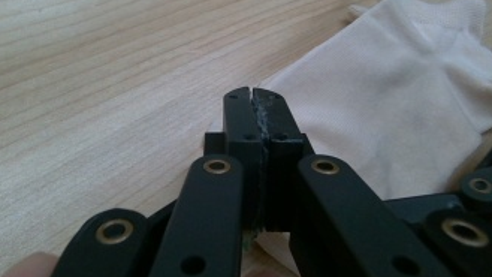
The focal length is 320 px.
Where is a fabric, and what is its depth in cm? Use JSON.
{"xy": [397, 92], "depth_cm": 17.1}
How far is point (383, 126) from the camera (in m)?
0.155
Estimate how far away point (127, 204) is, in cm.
10.0
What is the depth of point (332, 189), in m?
0.064
